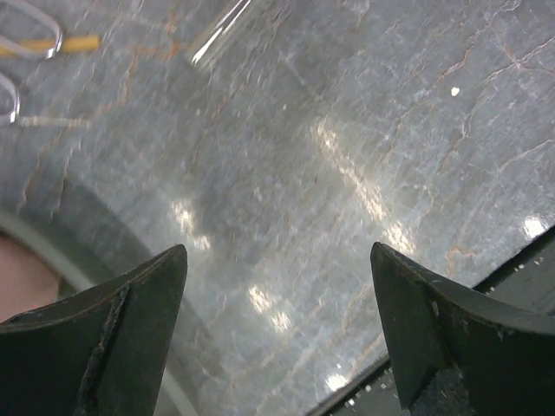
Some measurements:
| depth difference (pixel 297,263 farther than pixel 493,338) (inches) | 8.2 |
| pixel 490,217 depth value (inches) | 11.3 |
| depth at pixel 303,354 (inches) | 11.2 |
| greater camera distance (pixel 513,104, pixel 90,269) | pixel 513,104 |
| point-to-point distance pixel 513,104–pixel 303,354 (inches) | 10.6 |
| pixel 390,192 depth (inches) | 10.7 |
